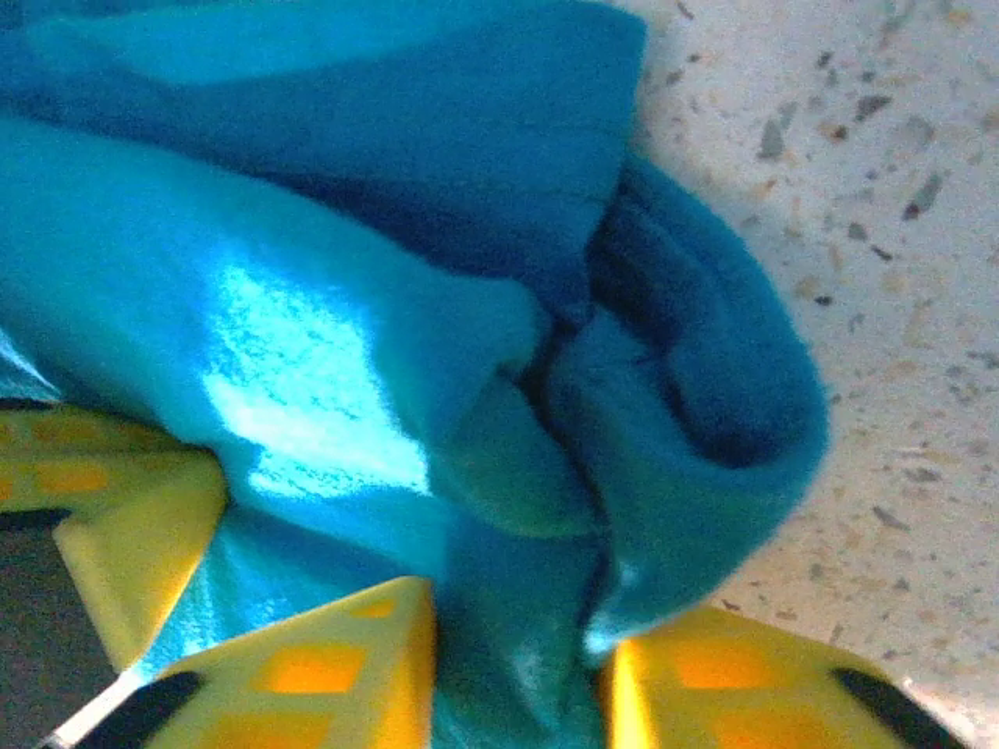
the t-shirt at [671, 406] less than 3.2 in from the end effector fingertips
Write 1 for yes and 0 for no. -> 1
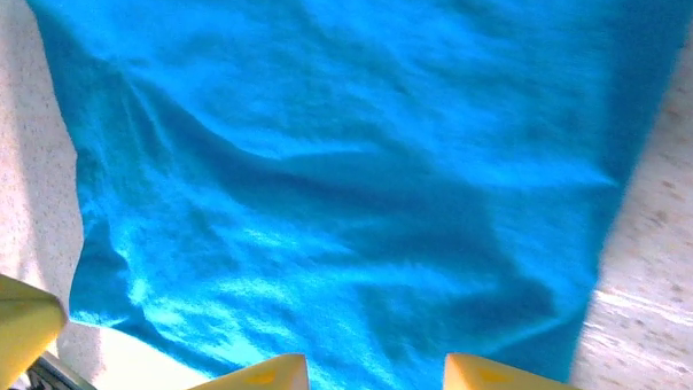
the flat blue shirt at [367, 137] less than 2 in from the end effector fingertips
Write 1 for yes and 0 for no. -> 0
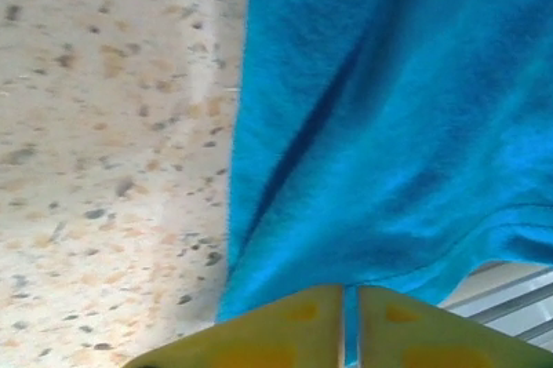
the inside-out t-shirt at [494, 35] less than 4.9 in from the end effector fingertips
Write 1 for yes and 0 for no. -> 1
